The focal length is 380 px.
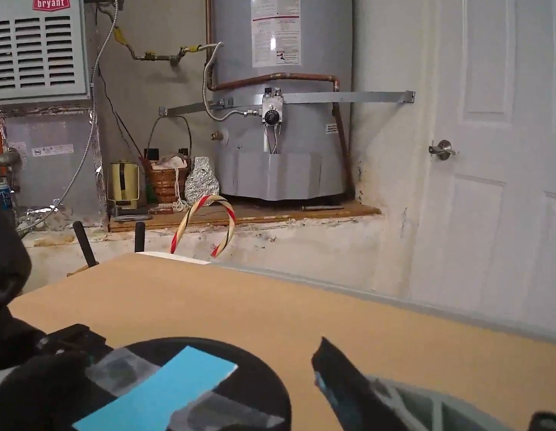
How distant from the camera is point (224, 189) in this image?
1718mm

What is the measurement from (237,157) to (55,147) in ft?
2.410

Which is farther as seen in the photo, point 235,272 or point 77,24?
point 77,24

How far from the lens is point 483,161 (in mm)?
1268

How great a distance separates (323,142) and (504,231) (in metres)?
0.759

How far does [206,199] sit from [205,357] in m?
1.155

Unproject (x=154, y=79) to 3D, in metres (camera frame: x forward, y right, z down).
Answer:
(1.879, -0.611, -0.711)

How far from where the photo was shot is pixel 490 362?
271 mm

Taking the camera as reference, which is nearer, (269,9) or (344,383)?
(344,383)

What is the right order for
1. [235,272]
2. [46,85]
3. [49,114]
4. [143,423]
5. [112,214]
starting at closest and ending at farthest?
1. [143,423]
2. [235,272]
3. [46,85]
4. [49,114]
5. [112,214]

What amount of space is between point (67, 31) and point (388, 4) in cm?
123.2

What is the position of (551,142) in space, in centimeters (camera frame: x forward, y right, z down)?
(103.8, 75.6, -20.9)

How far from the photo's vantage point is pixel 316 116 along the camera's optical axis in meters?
1.582

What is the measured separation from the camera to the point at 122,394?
0.098 m

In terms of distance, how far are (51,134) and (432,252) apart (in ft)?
4.909

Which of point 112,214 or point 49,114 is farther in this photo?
point 112,214

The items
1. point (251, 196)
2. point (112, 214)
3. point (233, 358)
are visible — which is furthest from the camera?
point (251, 196)

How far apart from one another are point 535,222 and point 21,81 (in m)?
1.609

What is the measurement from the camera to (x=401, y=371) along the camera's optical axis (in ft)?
0.840

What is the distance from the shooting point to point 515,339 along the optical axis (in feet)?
0.997

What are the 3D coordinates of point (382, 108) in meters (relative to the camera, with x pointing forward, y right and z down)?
(1.678, 0.445, -0.452)

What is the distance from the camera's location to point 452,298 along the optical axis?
137.6cm

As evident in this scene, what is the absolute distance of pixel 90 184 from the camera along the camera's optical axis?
1.346 metres
